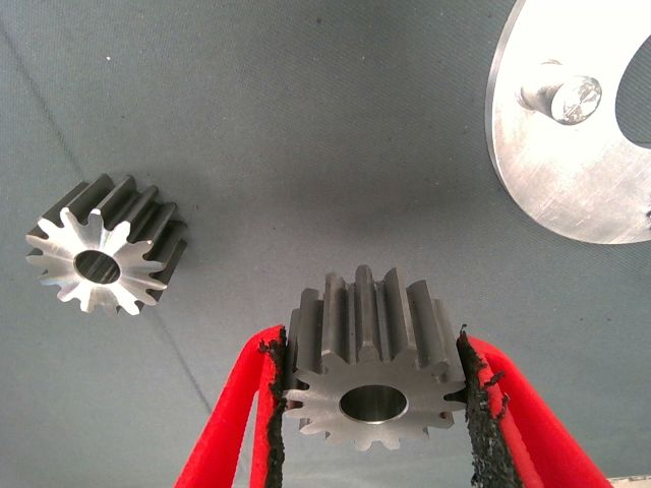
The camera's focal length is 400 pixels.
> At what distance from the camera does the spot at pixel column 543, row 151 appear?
156 millimeters
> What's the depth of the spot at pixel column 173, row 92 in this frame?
143 millimeters
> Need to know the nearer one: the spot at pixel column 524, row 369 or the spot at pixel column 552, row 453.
The spot at pixel column 552, row 453
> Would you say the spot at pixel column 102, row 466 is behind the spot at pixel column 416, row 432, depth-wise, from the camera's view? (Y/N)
Y
